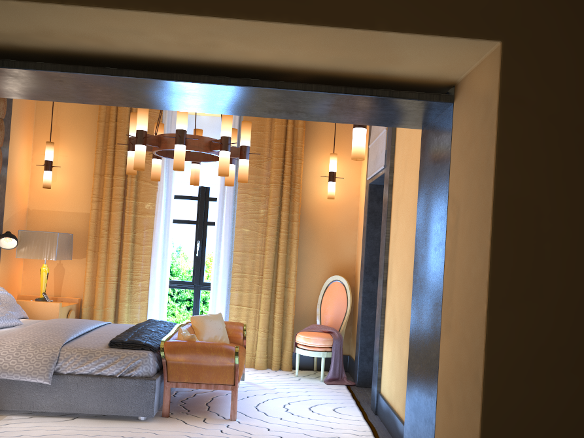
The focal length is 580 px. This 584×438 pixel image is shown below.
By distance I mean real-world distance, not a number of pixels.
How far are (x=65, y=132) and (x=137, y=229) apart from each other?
4.77ft

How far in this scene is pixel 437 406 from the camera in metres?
2.66

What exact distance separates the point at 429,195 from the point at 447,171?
0.30m

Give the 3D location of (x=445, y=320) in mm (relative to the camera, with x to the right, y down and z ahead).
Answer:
(704, 463, 2630)

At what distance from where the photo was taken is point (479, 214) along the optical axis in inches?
90.5

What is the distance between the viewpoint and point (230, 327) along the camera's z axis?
596 cm

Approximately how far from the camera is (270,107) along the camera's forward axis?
3072mm

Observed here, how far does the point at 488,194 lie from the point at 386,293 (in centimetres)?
294

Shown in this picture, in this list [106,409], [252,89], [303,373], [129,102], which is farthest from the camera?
[303,373]

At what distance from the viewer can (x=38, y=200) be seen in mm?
6856

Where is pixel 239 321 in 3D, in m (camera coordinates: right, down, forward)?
(-0.61, 1.19, 6.73)

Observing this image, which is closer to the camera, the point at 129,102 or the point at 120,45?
the point at 120,45

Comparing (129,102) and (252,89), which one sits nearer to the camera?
(252,89)

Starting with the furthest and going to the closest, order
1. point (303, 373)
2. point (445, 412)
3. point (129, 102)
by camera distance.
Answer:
1. point (303, 373)
2. point (129, 102)
3. point (445, 412)

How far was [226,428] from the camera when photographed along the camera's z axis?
14.2 ft

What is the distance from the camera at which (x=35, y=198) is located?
6.86 metres

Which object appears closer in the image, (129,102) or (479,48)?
(479,48)

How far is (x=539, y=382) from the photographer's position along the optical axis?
84.1 inches

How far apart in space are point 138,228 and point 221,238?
0.96 metres

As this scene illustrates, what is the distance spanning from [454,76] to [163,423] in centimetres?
325

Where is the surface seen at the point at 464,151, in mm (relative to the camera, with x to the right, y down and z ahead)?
(758, -296, 2547)

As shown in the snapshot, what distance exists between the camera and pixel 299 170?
6792 millimetres

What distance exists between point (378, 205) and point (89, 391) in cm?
339
